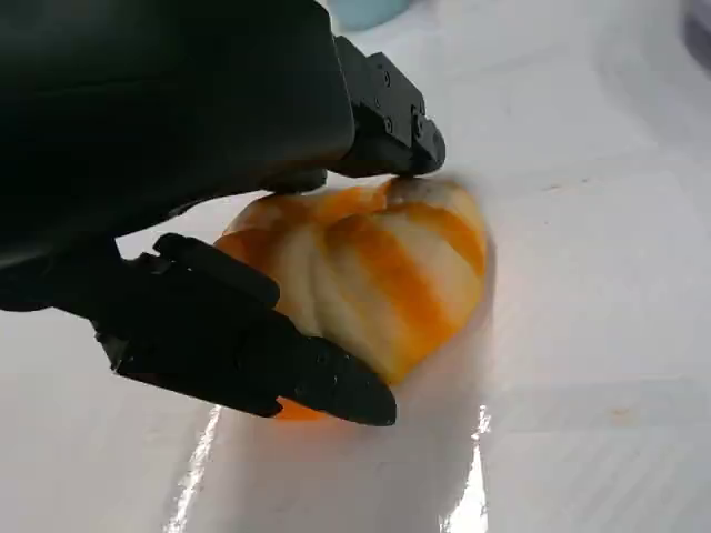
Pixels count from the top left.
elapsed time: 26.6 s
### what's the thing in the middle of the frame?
a rounded, lobed orange and cream item

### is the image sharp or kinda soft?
It's fairly soft and a bit blurry, with bright glare spots on the white surface near the bottom.

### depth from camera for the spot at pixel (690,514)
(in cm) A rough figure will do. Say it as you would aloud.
ten centimetres

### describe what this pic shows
Black robotic gripper fingers are around a lobed orange and cream object on a white surface, with a bit of something pale blue-green at the top edge.

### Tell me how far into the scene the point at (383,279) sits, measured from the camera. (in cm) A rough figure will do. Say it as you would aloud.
fourteen centimetres

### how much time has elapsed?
26.6 s

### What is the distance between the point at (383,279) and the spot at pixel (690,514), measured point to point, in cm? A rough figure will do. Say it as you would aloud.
nine centimetres

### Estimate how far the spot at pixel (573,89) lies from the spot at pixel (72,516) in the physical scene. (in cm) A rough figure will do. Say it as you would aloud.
twenty-eight centimetres

